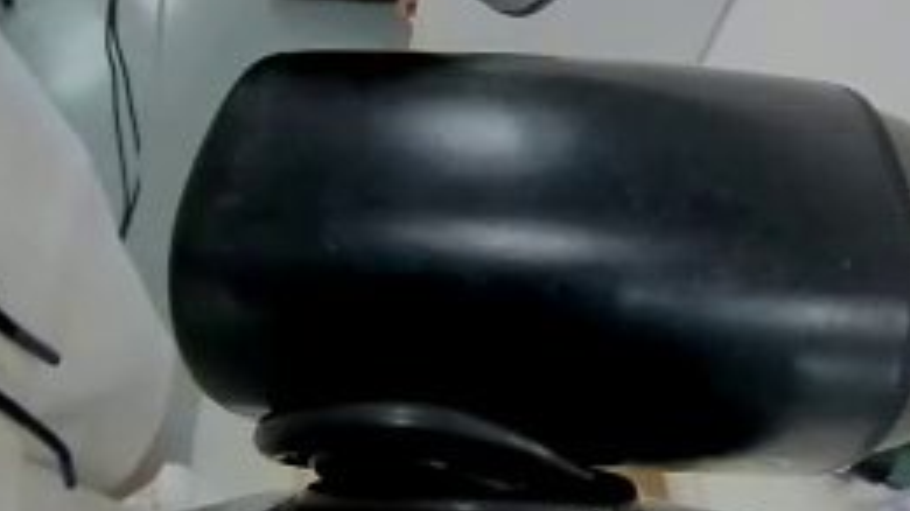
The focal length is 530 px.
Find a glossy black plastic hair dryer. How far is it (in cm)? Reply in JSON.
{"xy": [554, 264], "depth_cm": 7.6}
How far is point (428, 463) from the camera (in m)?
0.080
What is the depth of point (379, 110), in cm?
8.7
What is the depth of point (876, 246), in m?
0.069
